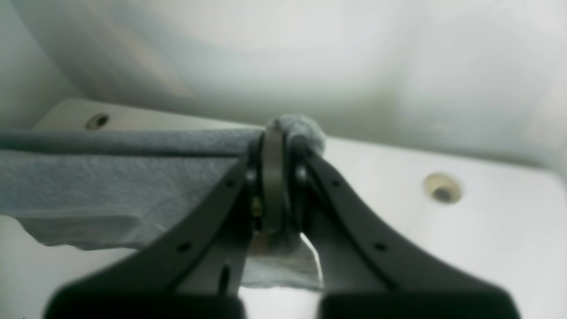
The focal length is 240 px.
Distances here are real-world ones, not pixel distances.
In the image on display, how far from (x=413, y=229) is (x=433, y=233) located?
0.106 ft

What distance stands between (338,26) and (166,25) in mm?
360

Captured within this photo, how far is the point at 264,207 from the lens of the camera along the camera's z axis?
0.319ft

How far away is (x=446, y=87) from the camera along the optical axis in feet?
1.44

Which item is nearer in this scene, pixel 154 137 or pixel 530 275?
pixel 154 137

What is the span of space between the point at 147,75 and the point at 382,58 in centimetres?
57.3

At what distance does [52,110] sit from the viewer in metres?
0.73

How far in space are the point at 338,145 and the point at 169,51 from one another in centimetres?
44.3

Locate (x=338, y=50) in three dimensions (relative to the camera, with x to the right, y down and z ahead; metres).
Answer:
(0.099, -0.200, 0.443)

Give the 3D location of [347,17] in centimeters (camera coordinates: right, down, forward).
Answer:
(10.4, -23.6, 39.9)

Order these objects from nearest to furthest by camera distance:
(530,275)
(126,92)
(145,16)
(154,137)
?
(154,137)
(530,275)
(145,16)
(126,92)

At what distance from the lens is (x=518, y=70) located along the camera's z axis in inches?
15.13

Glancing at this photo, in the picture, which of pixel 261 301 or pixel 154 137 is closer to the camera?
pixel 154 137

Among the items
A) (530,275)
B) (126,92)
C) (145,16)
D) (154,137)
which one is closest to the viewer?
(154,137)

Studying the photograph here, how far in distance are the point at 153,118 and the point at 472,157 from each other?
0.79 metres

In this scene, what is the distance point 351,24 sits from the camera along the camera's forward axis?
0.41 meters

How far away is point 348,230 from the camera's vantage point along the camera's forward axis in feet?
0.20

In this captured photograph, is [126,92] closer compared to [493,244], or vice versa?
[493,244]

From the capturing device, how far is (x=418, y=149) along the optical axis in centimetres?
55.2

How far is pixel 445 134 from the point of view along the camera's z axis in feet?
1.67

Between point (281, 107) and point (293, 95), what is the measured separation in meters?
0.05

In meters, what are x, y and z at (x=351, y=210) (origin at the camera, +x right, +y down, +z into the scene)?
(0.020, 0.015, 0.070)

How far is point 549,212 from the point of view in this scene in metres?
0.42
